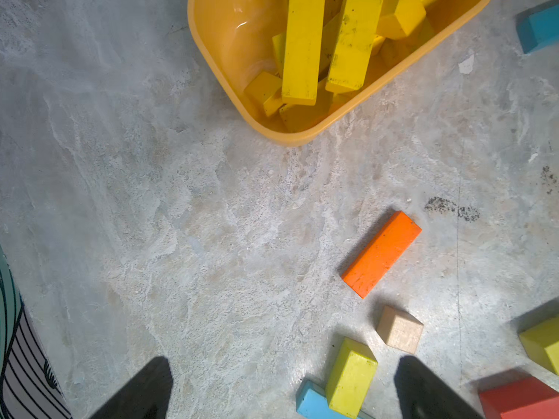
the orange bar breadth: 3.0 centimeters
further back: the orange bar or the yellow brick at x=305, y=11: the orange bar
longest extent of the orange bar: 8.8 centimeters
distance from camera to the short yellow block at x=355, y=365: 23.9 centimeters
